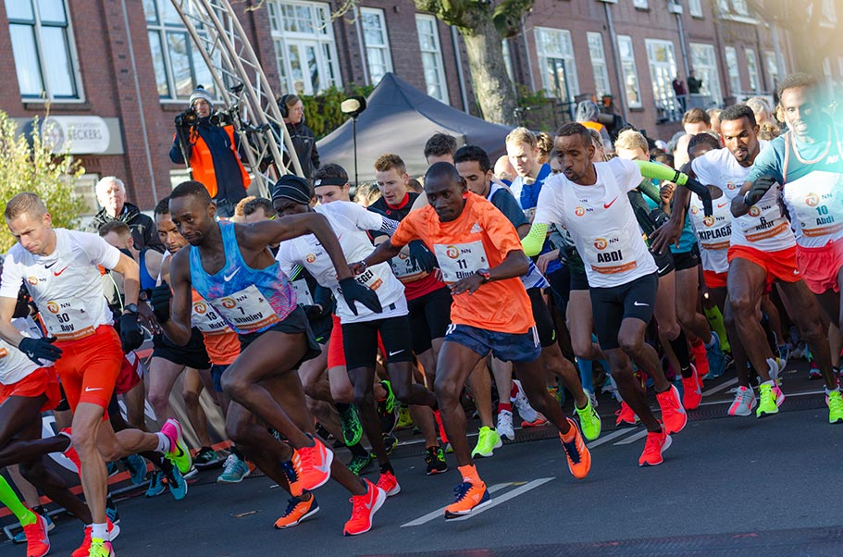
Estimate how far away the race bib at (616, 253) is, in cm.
746.1
